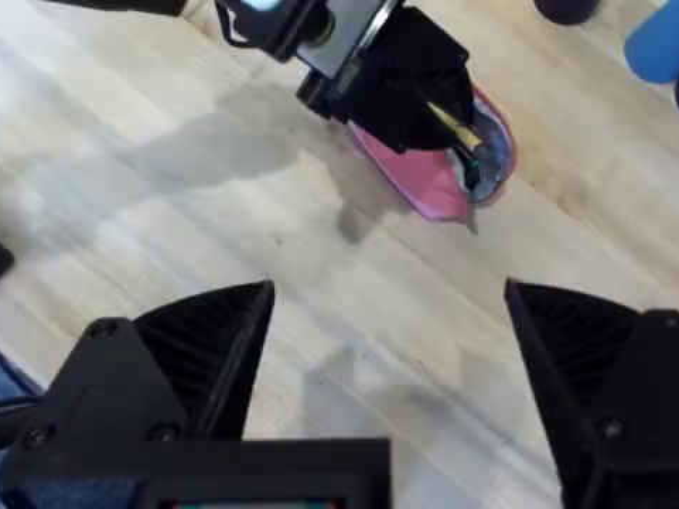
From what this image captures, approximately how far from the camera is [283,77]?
551 millimetres

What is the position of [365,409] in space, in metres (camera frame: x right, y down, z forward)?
(0.025, 0.147, 0.493)

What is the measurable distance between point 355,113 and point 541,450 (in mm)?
364

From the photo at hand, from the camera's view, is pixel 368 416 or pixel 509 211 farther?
pixel 509 211

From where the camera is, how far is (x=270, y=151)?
0.54 m

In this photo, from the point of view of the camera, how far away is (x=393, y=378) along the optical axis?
0.50 metres

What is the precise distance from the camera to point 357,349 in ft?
1.65

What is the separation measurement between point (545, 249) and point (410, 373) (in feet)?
0.62

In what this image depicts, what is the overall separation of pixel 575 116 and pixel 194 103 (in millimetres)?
405

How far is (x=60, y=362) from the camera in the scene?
0.50 meters

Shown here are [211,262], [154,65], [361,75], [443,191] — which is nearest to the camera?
[361,75]

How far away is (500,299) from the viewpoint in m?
0.51

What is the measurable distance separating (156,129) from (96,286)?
0.546 ft

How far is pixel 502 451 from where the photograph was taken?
0.48 m

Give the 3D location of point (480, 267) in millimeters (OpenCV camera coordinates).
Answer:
(143, 14, 515)

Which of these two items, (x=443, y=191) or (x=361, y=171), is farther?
(x=361, y=171)

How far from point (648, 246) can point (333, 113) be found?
379 mm

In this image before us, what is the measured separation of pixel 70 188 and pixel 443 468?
45.2cm

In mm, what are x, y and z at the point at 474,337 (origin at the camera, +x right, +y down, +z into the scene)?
(134, 82, 504)

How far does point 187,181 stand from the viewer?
1.747 ft

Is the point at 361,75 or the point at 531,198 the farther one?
the point at 531,198

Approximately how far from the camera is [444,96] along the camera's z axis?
0.36 m

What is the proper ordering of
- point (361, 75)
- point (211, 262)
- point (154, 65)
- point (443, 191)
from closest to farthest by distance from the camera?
point (361, 75)
point (443, 191)
point (211, 262)
point (154, 65)
